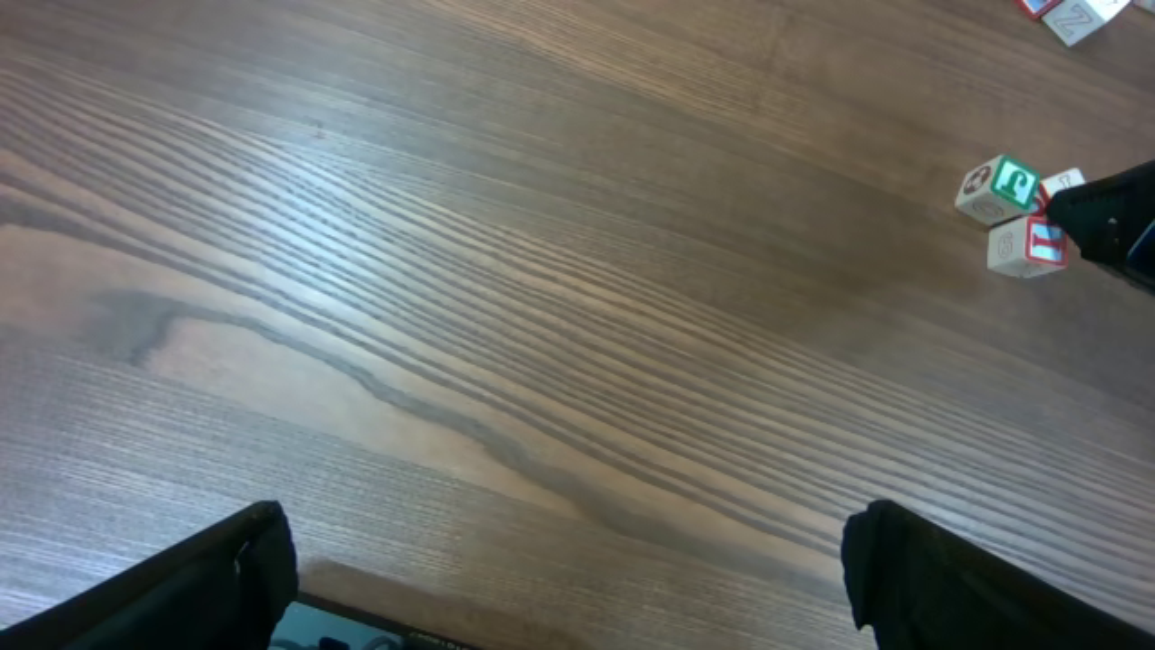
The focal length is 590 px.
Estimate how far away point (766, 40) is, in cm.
40.1
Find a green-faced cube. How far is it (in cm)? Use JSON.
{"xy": [1000, 183], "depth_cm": 36.7}
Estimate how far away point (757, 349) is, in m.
0.361
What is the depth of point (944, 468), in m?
0.361
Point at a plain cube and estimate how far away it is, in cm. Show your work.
Position in the image: (1029, 241)
Opposite edges: (1027, 217), (1027, 277)
Apparent size = 277 - 217 = 60 px
Physical size: about 3.8 cm
Depth = focal length * physical size / apparent size = 590 * 3.8 / 60 = 37.4 cm
